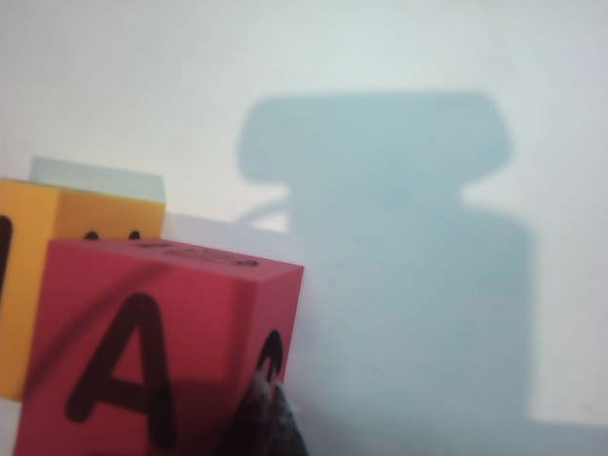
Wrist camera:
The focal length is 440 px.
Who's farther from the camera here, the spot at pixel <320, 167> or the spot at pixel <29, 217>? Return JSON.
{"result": "spot at pixel <320, 167>"}
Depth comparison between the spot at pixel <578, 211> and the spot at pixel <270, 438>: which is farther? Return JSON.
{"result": "spot at pixel <578, 211>"}
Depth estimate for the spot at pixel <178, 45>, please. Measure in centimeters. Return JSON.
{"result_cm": 15.0}
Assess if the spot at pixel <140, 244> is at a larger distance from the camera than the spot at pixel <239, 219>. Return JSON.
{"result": false}
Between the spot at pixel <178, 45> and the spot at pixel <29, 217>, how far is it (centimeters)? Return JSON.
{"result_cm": 8.0}
